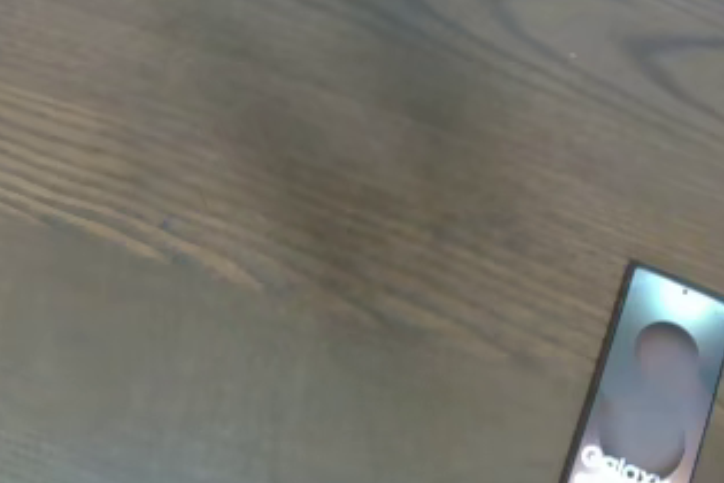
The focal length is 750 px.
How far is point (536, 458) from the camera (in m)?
0.460
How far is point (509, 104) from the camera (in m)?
0.507
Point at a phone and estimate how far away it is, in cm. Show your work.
Position in the image: (651, 399)
Edges: (593, 383), (707, 419)
Size in the image = sqrt((707 - 593)^2 + (419 - 383)^2) = 120 px
Actual size ≈ 7.8 cm
Depth = focal length * actual size / size in the image = 750 * 7.8 / 120 = 48.8 cm
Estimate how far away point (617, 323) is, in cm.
47.8
